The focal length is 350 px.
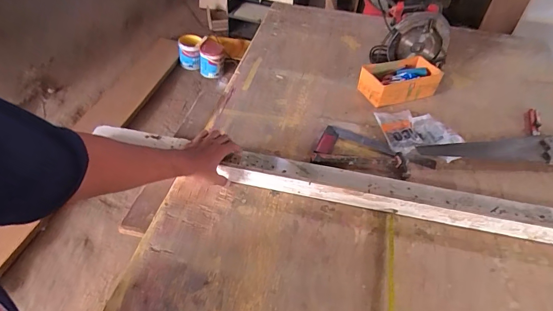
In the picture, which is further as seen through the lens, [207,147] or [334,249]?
[207,147]

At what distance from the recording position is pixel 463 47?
139.3cm

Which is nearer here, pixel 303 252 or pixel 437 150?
pixel 303 252

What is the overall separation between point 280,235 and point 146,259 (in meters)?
0.265

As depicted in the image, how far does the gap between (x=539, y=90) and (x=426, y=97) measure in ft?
1.503

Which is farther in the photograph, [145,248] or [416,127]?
[416,127]

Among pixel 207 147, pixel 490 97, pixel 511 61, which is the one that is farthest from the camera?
pixel 511 61

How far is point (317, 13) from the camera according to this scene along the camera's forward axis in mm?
1689

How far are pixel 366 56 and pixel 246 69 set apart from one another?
480mm

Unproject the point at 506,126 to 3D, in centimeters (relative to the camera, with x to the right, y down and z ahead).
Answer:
(72.4, -9.2, 109.5)

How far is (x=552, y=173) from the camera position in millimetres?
917

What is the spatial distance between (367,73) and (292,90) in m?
0.243

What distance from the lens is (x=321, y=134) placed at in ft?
3.258

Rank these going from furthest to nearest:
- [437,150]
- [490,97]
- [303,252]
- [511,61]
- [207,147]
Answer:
[511,61] → [490,97] → [437,150] → [207,147] → [303,252]

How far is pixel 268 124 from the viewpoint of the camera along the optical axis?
1.001 m

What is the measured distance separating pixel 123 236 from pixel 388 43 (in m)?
1.482

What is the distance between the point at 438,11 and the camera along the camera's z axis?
115.1 centimetres

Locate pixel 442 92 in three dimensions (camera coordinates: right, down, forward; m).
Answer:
(0.568, -0.216, 1.192)

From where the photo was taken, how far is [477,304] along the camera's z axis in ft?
2.143

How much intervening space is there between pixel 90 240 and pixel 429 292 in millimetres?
1612

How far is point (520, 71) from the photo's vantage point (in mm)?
1338

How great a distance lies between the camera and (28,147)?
360 mm

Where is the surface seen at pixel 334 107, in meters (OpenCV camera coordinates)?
(0.183, -0.152, 1.096)
